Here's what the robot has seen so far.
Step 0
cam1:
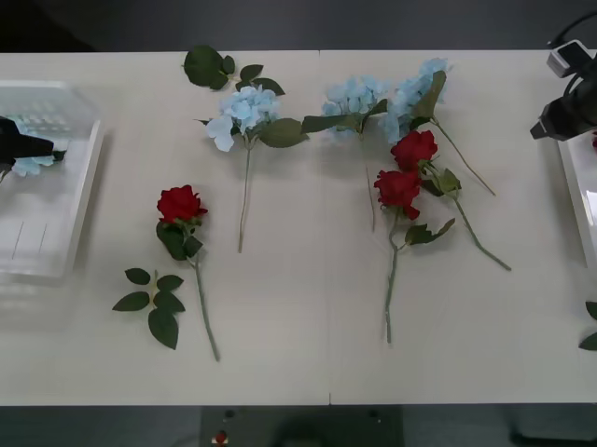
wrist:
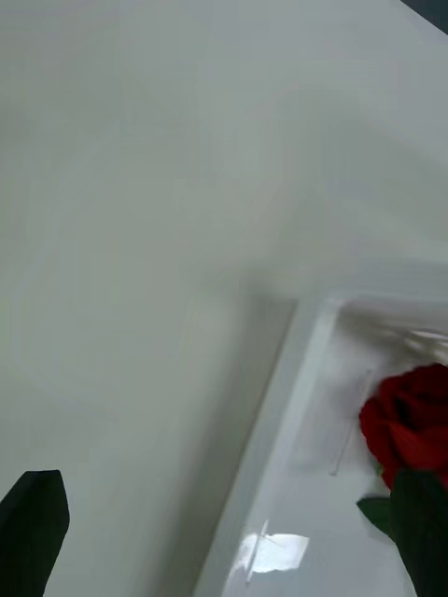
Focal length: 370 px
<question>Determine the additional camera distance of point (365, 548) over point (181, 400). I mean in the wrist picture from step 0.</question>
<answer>1.7 inches</answer>
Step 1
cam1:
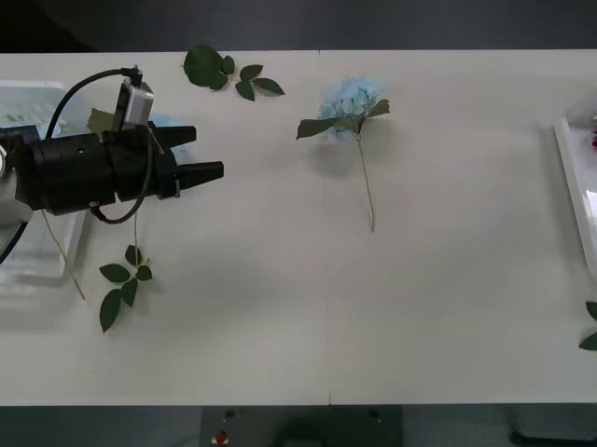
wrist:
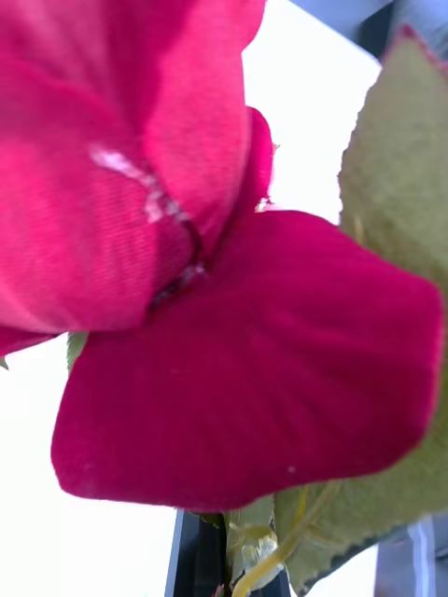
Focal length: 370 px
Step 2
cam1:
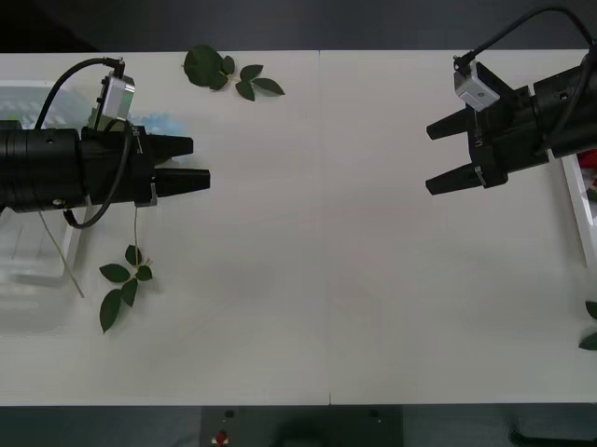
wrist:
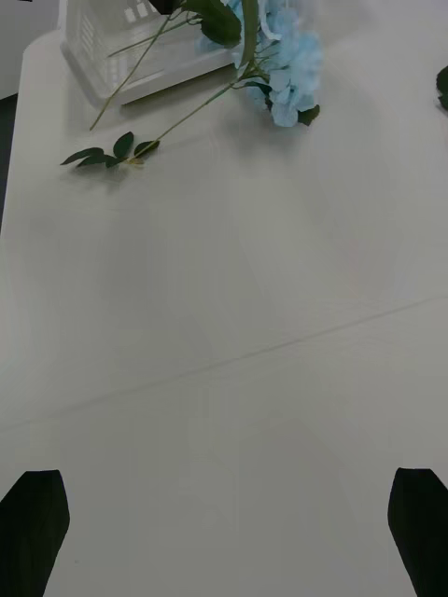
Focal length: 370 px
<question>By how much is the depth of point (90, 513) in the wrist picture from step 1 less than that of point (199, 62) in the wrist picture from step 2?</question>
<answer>11.6 inches</answer>
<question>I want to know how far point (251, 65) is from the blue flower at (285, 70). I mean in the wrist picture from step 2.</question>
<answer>1.9 inches</answer>
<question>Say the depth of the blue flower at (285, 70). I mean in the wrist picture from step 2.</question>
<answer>16.6 inches</answer>
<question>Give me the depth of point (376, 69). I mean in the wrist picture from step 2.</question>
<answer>19.5 inches</answer>
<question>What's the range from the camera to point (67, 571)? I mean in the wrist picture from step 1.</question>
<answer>9.5 inches</answer>
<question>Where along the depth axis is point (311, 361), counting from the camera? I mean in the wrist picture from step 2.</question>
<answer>13.3 inches</answer>
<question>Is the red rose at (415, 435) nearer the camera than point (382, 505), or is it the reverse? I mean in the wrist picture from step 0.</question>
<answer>The red rose at (415, 435)</answer>
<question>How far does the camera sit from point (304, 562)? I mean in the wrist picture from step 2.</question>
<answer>10.7 inches</answer>
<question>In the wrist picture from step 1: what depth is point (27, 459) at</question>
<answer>9.0 inches</answer>
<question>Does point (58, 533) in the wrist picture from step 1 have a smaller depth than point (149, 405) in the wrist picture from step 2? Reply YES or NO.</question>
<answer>YES</answer>
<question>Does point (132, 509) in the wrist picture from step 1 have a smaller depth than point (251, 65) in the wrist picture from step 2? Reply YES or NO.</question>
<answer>YES</answer>
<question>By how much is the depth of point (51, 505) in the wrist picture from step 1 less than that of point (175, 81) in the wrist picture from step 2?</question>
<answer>12.8 inches</answer>
